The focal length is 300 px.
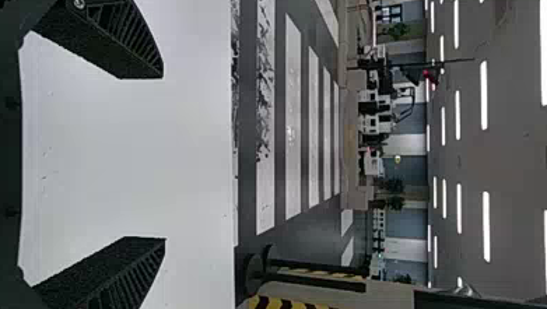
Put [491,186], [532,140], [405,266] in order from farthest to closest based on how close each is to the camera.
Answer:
[405,266] → [491,186] → [532,140]

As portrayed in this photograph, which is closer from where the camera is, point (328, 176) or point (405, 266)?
point (328, 176)

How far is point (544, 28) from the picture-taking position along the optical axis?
3338mm

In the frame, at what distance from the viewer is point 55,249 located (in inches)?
12.48

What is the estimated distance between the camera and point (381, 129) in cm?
944.0

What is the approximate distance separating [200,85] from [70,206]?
0.31 metres

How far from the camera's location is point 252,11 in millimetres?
2513

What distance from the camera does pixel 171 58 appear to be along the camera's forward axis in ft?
1.61

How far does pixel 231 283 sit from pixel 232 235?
102 millimetres

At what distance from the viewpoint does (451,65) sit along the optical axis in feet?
27.65

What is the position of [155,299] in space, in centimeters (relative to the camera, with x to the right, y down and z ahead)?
(-17.4, 21.6, 44.7)

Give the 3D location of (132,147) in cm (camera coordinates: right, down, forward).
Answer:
(-19.3, -0.9, 41.5)

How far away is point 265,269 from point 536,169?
3.45m

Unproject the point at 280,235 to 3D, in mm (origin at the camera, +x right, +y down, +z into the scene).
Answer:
(71, 821, 3065)

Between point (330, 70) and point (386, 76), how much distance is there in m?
4.83

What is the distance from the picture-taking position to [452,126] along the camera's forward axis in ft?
27.21

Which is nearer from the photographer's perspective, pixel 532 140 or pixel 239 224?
pixel 239 224

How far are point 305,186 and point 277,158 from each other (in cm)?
107.6

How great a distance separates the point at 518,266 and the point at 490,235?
51.34 inches

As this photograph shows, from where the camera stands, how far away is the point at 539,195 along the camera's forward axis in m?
3.52

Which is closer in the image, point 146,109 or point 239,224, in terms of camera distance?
point 146,109

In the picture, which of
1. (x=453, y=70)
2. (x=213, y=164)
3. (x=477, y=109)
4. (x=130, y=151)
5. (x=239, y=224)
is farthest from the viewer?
(x=453, y=70)

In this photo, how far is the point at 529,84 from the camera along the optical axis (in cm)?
379.5
